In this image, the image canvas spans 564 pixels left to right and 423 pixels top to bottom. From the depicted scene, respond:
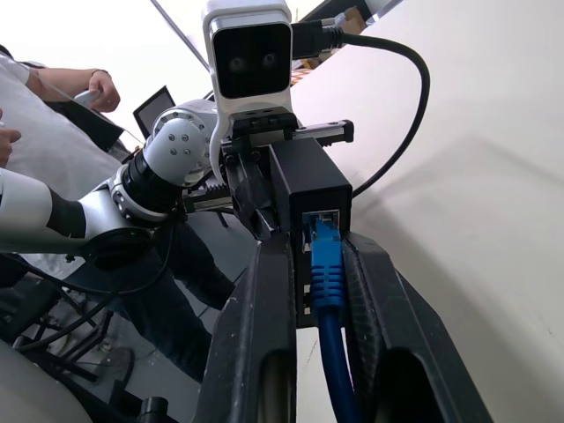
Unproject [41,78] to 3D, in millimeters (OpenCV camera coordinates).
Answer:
(-610, -344, 889)

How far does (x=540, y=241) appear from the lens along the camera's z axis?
192 millimetres

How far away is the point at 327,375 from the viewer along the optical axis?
0.240 ft

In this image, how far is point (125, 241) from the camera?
33.3 centimetres

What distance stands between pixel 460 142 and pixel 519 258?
0.399 feet

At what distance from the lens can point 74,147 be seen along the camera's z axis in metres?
0.807

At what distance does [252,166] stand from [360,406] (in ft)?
0.408

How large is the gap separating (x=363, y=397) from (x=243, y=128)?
149mm

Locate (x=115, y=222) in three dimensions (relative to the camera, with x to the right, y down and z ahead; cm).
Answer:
(-15.3, 1.0, 32.7)

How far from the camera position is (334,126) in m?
0.191

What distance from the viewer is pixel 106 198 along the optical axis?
33.1 centimetres

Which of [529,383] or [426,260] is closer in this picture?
[529,383]

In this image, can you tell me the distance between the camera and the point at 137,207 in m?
0.321

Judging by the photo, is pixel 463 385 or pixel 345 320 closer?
pixel 463 385

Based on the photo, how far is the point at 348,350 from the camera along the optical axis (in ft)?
0.248

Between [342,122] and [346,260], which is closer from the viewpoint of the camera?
[346,260]

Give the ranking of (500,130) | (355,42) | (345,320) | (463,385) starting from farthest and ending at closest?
(500,130) > (355,42) > (345,320) > (463,385)

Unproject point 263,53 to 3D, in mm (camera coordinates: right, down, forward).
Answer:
(-7, -82, 178)

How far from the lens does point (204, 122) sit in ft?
0.915

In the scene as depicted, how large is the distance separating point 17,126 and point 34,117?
54mm

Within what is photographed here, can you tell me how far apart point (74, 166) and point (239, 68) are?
75.2 centimetres

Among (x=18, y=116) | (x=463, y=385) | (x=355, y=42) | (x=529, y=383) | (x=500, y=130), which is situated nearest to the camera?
(x=463, y=385)

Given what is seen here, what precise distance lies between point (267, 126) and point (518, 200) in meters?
0.164
